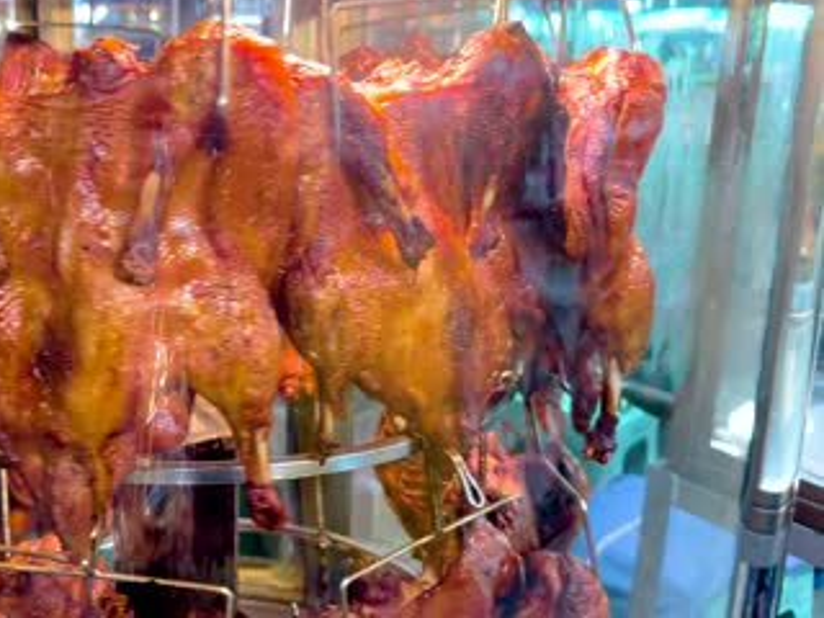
**Question:** How far would I have to move to get from the roasted duck at pixel 608,230 to the point at 284,96 in a straight line?
**Answer:** about 0.35 meters

**Question:** Does the point at 549,132 or the point at 410,495 sit farther from the camera?
**Answer:** the point at 410,495

**Question:** Next: the roasted duck at pixel 608,230 or the point at 227,63, which is closer to the camera?
**Answer:** the point at 227,63

**Question:** If you stretched a string from the point at 227,63 straight to the point at 549,132, how long would it be?
**Answer:** about 0.31 meters

**Question:** Depth reading at the point at 284,96?
**Answer:** about 1.19 meters

